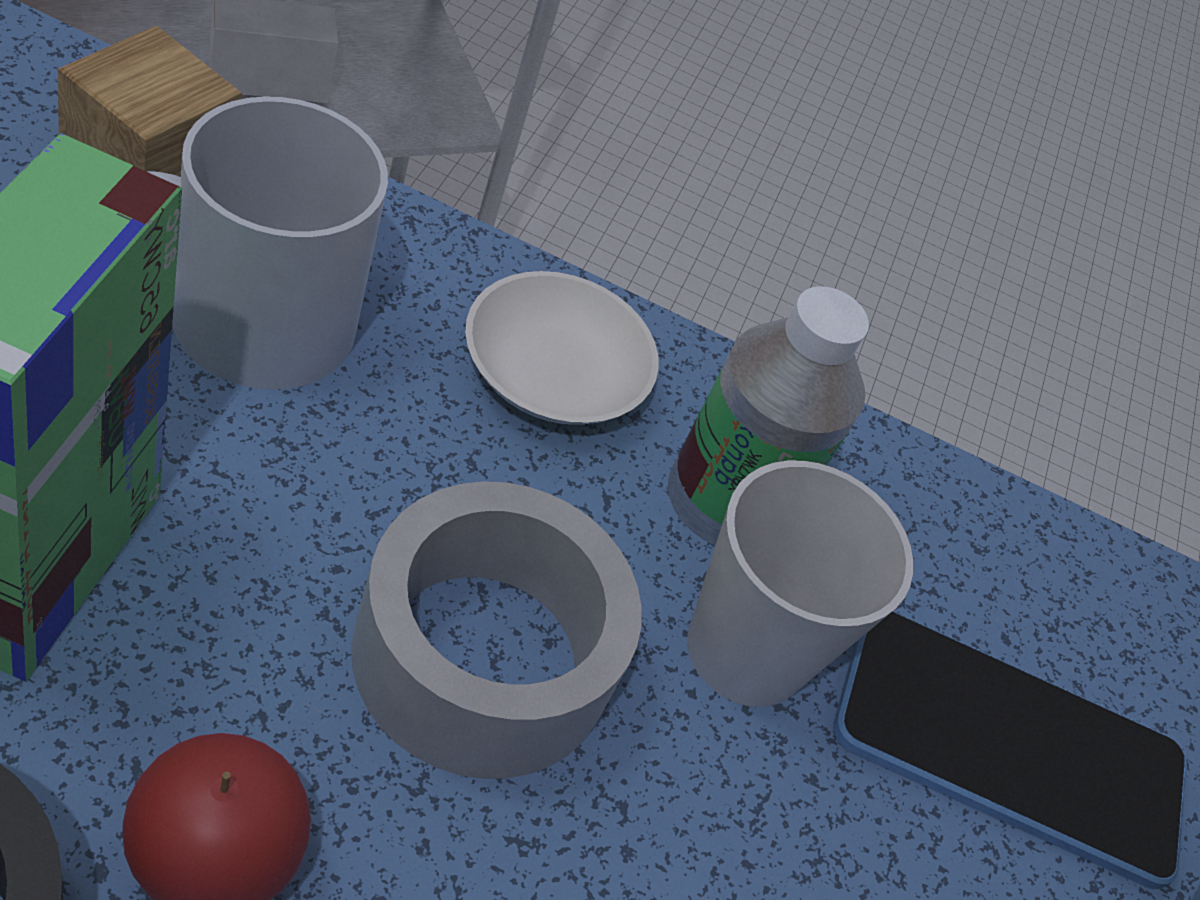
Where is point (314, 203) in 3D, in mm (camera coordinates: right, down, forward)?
(-127, -109, 669)

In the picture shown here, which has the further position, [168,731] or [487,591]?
[487,591]

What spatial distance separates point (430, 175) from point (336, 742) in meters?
1.596

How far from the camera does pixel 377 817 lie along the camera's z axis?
0.547 m

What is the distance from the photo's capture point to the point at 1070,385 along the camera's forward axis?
2164 millimetres

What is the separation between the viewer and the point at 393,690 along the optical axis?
54.7cm

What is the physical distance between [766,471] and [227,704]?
0.728 feet

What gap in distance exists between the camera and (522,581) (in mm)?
620

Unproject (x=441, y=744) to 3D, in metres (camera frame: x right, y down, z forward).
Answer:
(-0.058, 0.108, 0.552)

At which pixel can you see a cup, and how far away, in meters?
(808, 565), 0.626 meters

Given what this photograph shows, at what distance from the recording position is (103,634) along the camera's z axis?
562mm

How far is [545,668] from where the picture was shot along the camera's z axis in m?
0.604

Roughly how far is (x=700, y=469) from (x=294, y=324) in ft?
0.594

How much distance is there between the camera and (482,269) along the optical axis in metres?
0.732

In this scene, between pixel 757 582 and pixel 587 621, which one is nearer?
pixel 757 582

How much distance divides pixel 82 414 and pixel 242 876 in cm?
15.5

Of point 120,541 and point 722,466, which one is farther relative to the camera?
point 722,466

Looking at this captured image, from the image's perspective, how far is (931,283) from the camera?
2220 mm
